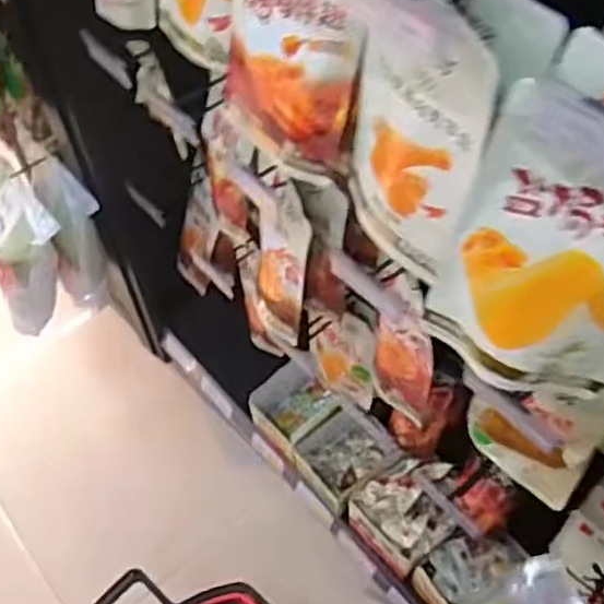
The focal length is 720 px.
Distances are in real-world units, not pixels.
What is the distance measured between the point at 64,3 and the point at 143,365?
3.365 feet

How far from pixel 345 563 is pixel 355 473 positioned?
205 mm

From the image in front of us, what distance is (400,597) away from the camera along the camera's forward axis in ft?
4.554

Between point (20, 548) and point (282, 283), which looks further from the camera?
point (20, 548)

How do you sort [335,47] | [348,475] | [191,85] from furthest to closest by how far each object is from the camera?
1. [348,475]
2. [191,85]
3. [335,47]

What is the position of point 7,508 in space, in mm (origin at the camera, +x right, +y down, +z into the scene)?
(-722, 504, 1753)

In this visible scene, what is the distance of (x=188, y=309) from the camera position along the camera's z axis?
1.567 meters

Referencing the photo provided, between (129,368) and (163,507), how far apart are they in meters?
0.370

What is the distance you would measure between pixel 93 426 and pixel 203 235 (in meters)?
0.684

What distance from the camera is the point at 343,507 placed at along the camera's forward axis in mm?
1428

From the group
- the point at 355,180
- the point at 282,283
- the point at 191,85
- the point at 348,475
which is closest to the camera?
the point at 355,180

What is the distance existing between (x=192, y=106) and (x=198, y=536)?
1035 millimetres

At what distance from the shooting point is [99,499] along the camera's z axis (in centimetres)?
175.6

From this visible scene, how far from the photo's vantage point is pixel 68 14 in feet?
3.575

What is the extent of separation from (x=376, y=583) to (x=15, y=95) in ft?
3.664

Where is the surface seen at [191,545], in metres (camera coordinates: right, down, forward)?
(-0.259, 0.566, 1.695)

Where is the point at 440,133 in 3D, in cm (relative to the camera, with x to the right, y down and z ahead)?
(11.2, -13.7, 58.9)

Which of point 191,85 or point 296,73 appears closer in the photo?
point 296,73

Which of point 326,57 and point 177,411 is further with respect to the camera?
point 177,411

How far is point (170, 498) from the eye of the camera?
174.9 centimetres

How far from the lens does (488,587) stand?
1.262 metres

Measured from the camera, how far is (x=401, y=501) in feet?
4.167

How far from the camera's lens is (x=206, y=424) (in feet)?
5.864
